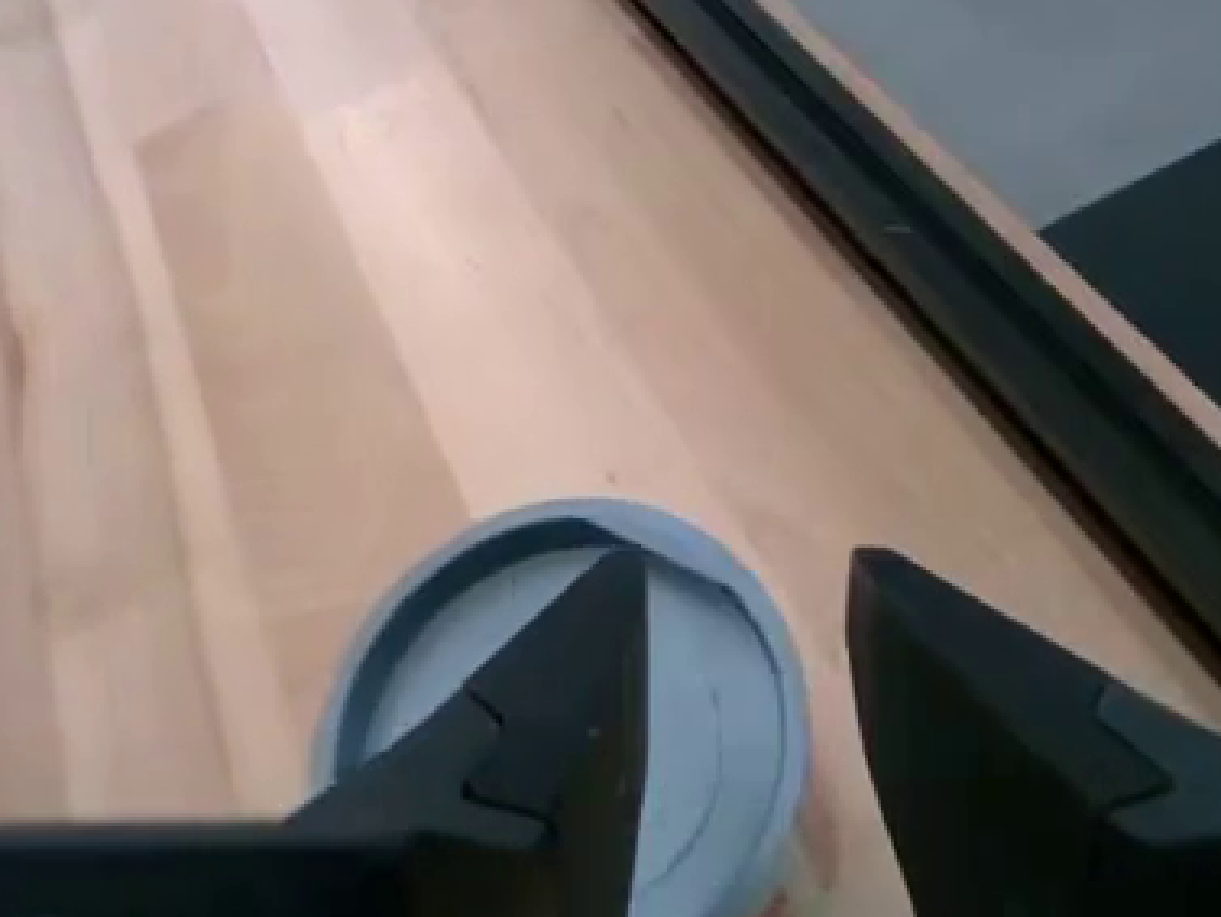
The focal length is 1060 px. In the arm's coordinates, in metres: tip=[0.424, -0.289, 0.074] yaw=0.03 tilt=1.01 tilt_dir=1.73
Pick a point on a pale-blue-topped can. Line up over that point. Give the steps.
Pale-blue-topped can: pixel (717, 727)
Spot straight below the gripper: (789, 702)
Offset right in the picture ≈ -0.009 m
Offset up in the picture ≈ -0.003 m
Picture right, in the arm's axes = (cos(yaw), sin(yaw)) = (cos(0.03), sin(0.03)) = (1.000, 0.030)
Picture up, in the arm's axes = (-sin(yaw), cos(yaw)) = (-0.030, 1.000)
Move = offset right · picture right + offset up · picture up = -0.009 · (1.000, 0.030) + (-0.003) · (-0.030, 1.000) = (-0.009, -0.003) m
Goal = tip + move = (0.424, -0.289) + (-0.009, -0.003) = (0.415, -0.292) m
Length of the move = √((-0.009)² + (-0.003)²) = 0.009 m
Lined up before moving (within 0.02 m)? 0.009 < 0.02, so yes
